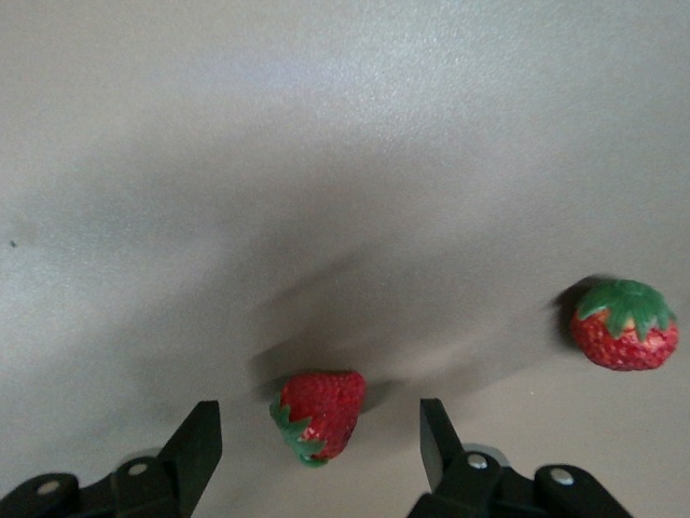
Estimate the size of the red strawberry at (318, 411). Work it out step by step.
Physical size ≈ 3.2 cm
Edges: (318, 372), (318, 465)
Apparent size = 465 − 372 = 93 px
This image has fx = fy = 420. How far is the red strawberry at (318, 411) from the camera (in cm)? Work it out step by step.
Depth = focal length × physical size / apparent size = 420 × 3.2 / 93 = 14.5 cm
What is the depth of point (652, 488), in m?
0.186
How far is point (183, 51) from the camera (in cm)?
13.1
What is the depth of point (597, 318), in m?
0.142
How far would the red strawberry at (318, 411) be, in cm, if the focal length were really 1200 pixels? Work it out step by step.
Depth = focal length × physical size / apparent size = 1200 × 3.2 / 93 = 41.3 cm
